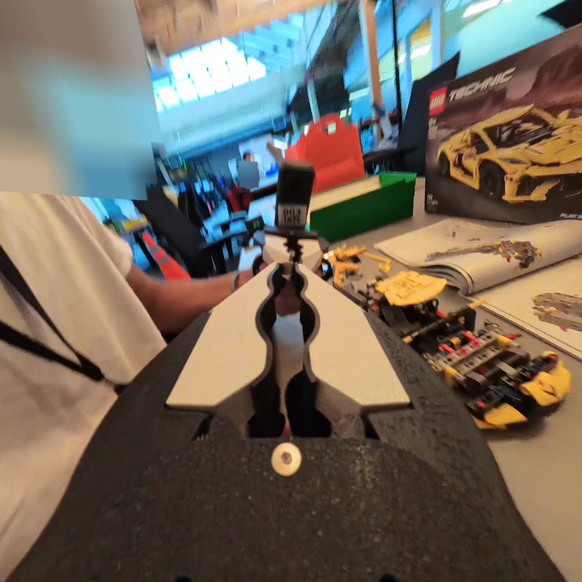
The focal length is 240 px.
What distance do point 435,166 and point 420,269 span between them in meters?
0.33

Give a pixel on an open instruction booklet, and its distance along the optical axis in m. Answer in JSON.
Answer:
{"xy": [491, 252], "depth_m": 0.336}

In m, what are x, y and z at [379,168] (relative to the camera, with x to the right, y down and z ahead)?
(0.677, -0.928, 1.858)

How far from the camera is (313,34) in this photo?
16.100 feet

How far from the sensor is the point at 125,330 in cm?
32.8

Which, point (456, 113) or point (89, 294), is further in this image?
point (456, 113)

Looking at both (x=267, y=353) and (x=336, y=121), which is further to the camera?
(x=336, y=121)

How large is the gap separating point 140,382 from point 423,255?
0.49 m

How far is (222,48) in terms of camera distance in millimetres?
4655

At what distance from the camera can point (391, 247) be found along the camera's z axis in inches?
20.64

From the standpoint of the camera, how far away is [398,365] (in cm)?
7.4

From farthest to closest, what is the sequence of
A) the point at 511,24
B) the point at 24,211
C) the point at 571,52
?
the point at 511,24 → the point at 571,52 → the point at 24,211

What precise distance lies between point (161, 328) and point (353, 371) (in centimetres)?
48.0

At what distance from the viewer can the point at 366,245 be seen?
584 mm

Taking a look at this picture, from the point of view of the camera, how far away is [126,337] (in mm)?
328

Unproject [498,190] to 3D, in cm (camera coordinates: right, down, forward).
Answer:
(39.4, -19.1, 46.5)

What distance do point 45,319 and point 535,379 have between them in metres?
0.42

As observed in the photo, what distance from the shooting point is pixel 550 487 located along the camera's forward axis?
0.16m
